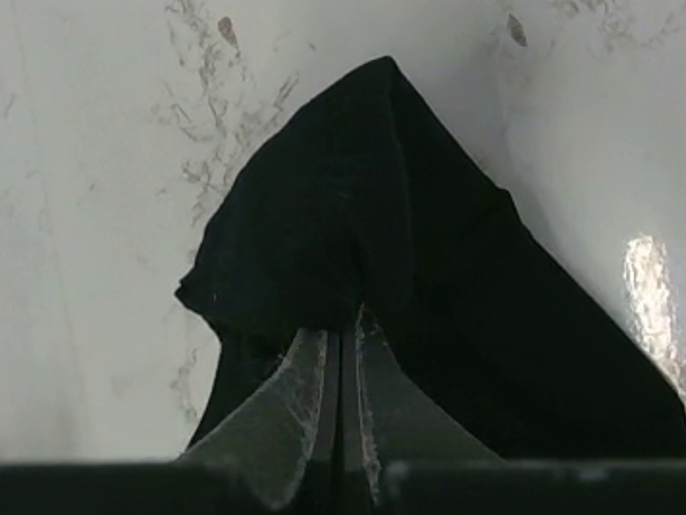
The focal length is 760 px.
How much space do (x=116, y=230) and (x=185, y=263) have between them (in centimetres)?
4.0

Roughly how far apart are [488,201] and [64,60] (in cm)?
21.7

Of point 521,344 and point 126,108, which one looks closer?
point 521,344

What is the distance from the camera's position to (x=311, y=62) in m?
0.330

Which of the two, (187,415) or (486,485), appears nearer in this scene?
(486,485)

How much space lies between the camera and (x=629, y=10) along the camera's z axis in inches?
11.39

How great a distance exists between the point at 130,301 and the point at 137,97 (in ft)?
0.325

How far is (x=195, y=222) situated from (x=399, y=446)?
286 mm

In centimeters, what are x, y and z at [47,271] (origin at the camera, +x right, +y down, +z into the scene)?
(-15.0, 0.7, 38.4)

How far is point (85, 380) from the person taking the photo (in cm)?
38.5

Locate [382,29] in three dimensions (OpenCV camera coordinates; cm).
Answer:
(1.7, -9.8, 31.8)

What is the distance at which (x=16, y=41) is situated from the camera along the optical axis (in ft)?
1.219

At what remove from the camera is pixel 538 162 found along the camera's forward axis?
0.307m

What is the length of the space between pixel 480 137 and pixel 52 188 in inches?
8.37

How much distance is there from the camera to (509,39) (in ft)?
0.997

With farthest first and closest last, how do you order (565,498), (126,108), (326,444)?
(126,108) > (326,444) > (565,498)

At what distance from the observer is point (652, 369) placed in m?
0.301

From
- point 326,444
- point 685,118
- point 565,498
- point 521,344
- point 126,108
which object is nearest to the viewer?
point 565,498

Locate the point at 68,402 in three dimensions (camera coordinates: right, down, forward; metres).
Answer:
(-0.140, 0.074, 0.390)

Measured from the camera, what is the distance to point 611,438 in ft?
1.022

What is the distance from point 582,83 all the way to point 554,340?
0.105 m

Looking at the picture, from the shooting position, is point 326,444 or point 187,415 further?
point 187,415

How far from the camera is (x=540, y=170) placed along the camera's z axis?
307 millimetres
